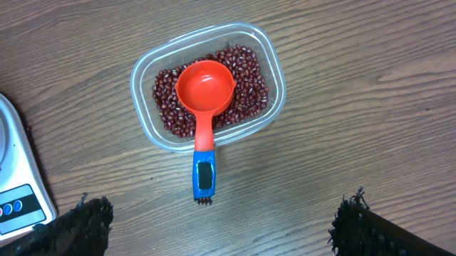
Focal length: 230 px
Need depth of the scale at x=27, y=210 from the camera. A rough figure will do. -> 309 mm
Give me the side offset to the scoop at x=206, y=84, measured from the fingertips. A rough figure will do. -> left: 24 mm
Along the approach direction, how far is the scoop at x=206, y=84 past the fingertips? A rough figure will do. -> 200 mm
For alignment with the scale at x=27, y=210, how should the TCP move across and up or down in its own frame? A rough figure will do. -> left: 269 mm; down: 160 mm
